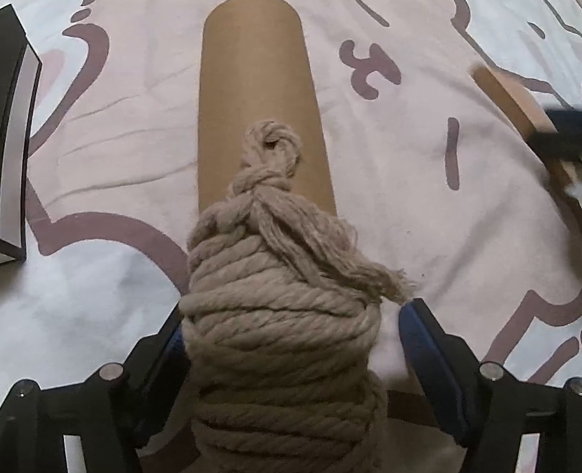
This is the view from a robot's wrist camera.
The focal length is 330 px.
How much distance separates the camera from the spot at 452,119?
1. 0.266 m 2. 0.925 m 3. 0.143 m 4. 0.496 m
3. 0.143 m

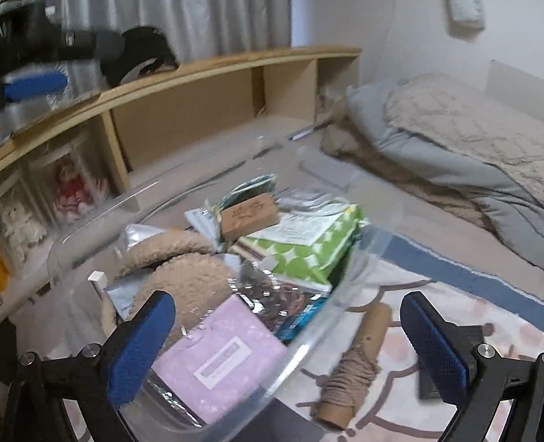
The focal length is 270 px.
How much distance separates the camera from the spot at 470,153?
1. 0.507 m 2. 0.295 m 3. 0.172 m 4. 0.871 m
1. 0.507 m

